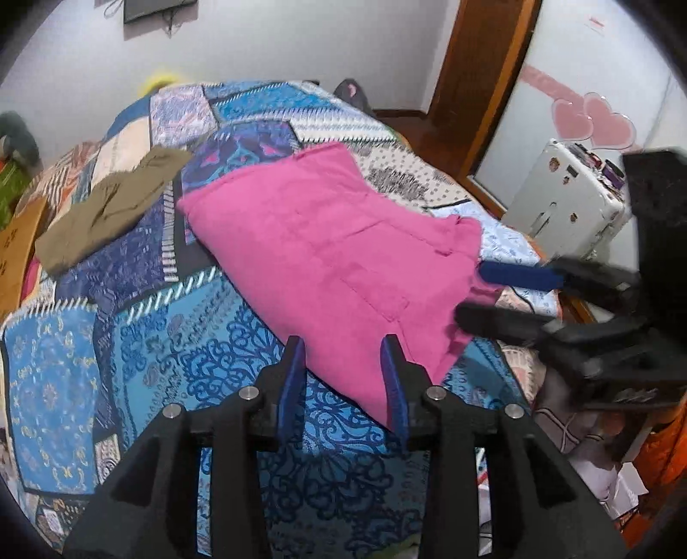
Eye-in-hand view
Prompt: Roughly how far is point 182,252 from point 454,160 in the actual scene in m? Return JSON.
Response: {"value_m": 1.944}

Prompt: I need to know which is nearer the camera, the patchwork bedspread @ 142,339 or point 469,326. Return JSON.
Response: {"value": "point 469,326"}

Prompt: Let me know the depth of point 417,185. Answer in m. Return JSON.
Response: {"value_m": 0.410}

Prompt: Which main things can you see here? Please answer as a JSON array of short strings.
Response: ["black gripper", "pink garment", "olive-brown cloth", "patchwork bedspread", "wooden door", "pink heart decorations", "white case with stickers"]

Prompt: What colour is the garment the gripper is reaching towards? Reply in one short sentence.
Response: The garment is bright pink.

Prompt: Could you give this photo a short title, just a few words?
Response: Gripper reaching for clothes

